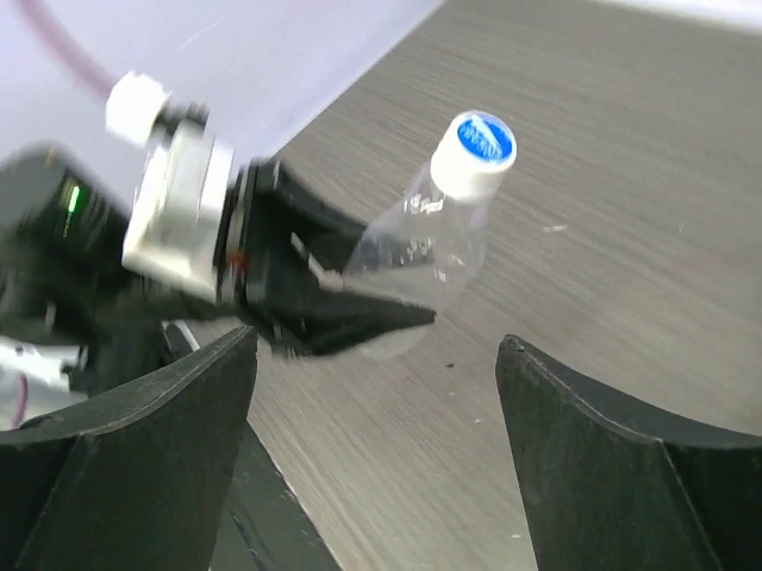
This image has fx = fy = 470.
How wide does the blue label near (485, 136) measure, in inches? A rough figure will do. 1 in
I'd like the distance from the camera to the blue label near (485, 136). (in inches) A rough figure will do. 7 in
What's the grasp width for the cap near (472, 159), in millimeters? 28 mm
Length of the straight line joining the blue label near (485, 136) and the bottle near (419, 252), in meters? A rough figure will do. 0.06 m
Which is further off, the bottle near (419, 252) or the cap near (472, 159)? the bottle
